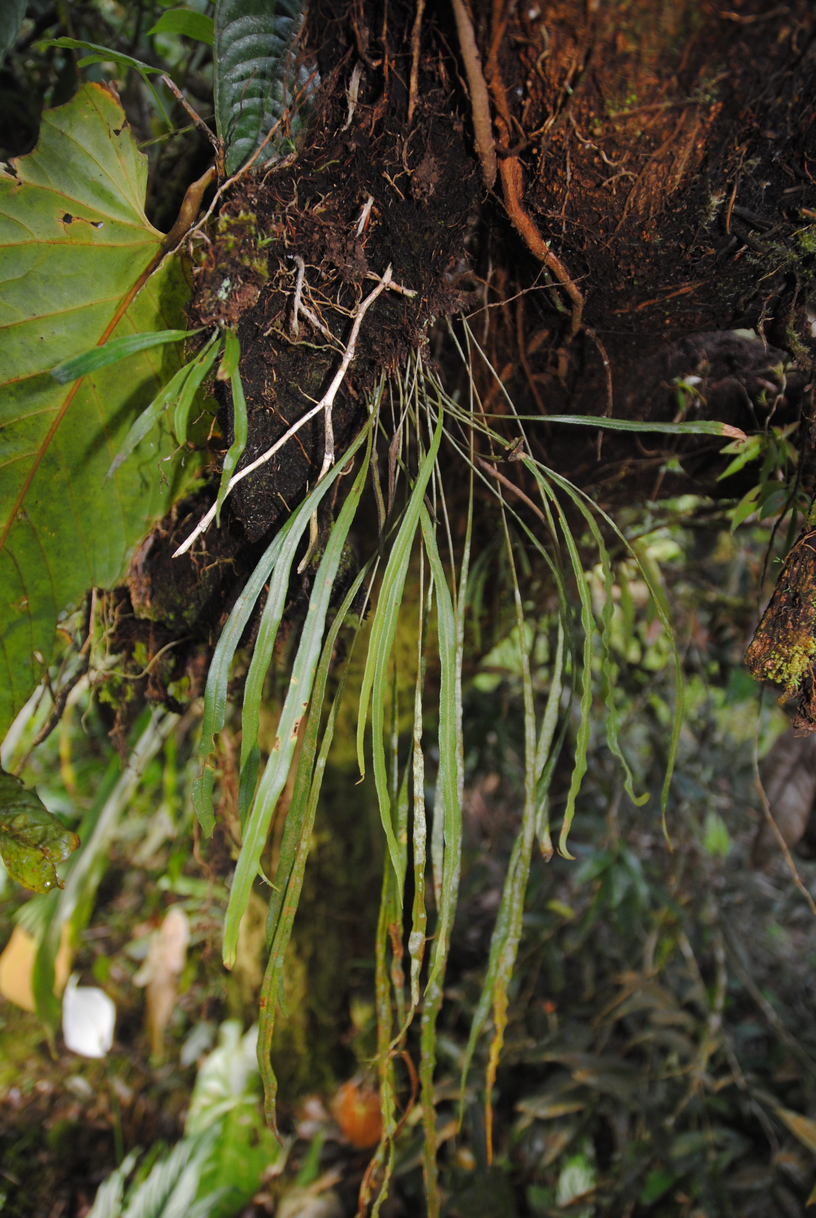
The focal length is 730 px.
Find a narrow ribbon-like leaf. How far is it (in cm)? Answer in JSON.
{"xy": [297, 846], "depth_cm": 23.1}
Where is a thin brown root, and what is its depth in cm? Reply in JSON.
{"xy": [520, 212], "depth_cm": 24.9}
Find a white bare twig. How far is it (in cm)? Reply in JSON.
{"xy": [305, 418], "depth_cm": 23.4}
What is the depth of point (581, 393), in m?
0.338
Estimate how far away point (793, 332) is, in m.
0.266
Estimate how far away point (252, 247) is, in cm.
22.6
